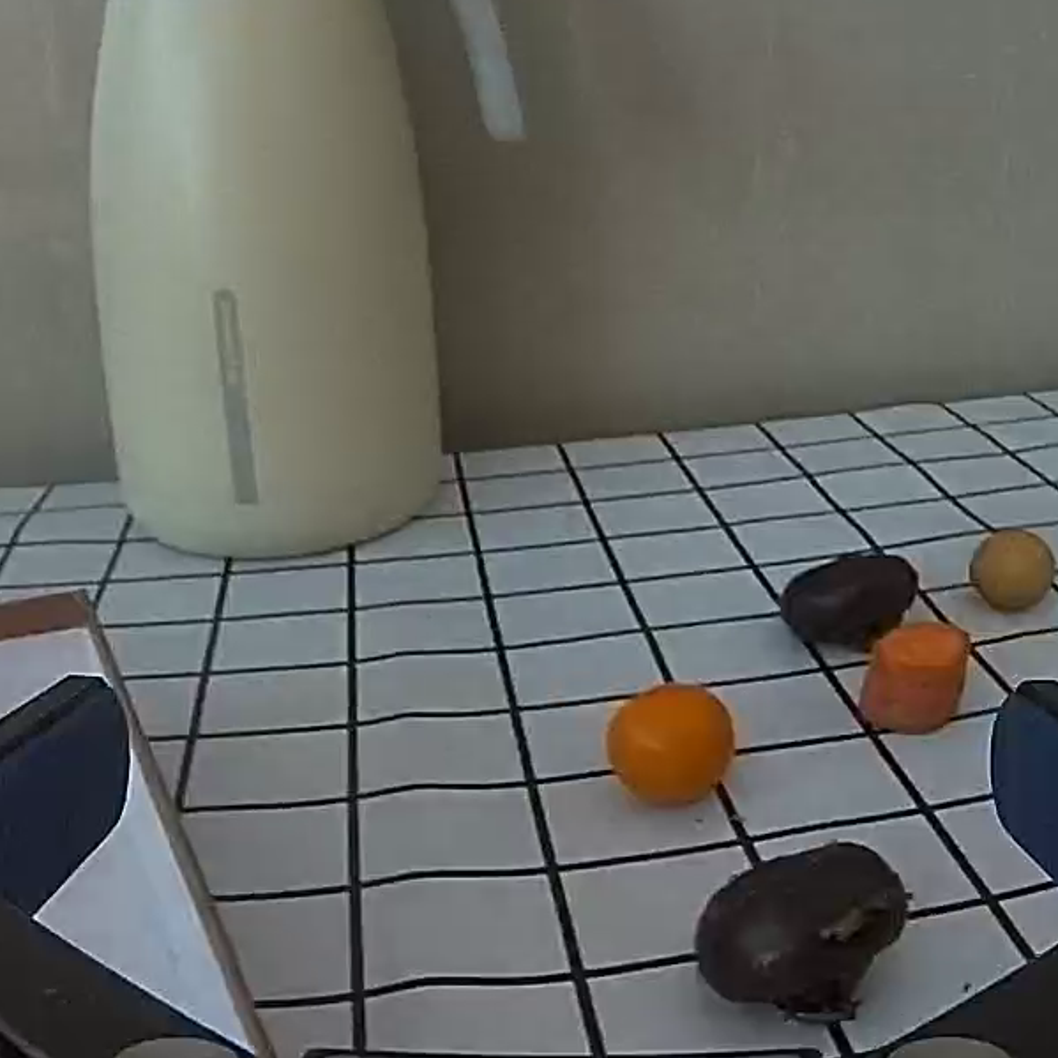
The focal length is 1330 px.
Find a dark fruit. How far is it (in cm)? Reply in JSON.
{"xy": [786, 933], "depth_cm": 23.4}
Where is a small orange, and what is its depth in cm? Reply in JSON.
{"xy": [668, 742], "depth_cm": 31.5}
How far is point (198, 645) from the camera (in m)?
0.422
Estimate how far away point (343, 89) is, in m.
0.469
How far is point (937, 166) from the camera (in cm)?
63.6
